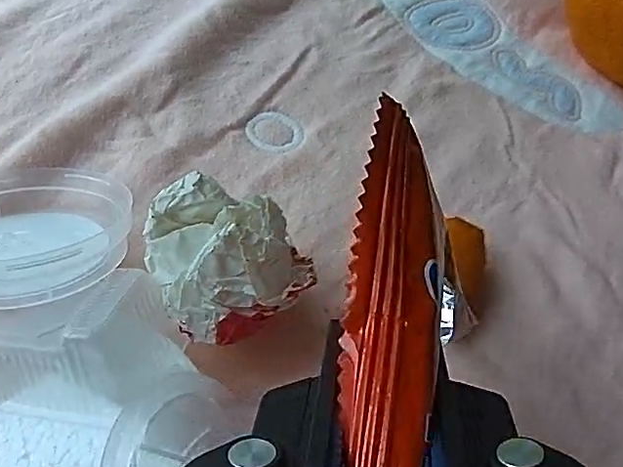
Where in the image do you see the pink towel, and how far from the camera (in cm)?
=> (x=144, y=31), 31.6 cm
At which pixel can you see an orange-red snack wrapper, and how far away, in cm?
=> (x=391, y=309), 8.9 cm
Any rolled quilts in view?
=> no
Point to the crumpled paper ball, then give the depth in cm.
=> (x=227, y=258), 17.5 cm
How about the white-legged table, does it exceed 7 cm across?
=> I'd need a view that shows the white-legged table, and this one doesn't.
